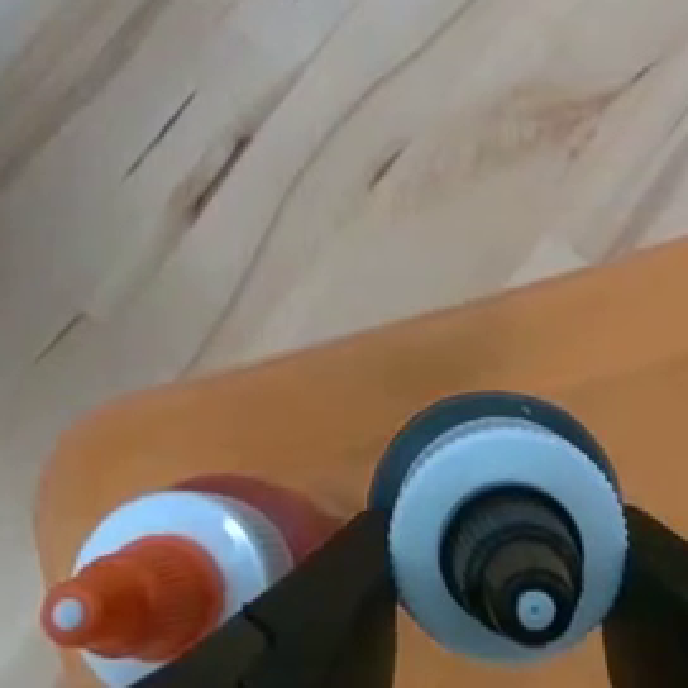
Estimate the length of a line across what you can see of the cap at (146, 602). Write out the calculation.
True span ≈ 2.0 cm
Edges: (63, 644), (217, 567)
Span in pixels = √((217 - 63)² + (644 - 567)²) = 172 px
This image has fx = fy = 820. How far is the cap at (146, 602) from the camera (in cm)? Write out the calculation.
Distance from the camera = focal length · true span / span in pixels = 820 · 2.0 / 172 = 9.5 cm
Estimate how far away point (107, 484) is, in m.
0.211
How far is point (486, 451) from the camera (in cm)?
9.4
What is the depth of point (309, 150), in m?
0.223
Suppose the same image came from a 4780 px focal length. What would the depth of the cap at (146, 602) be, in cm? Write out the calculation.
Distance from the camera = focal length · true span / span in pixels = 4780 · 2.0 / 172 = 55.6 cm
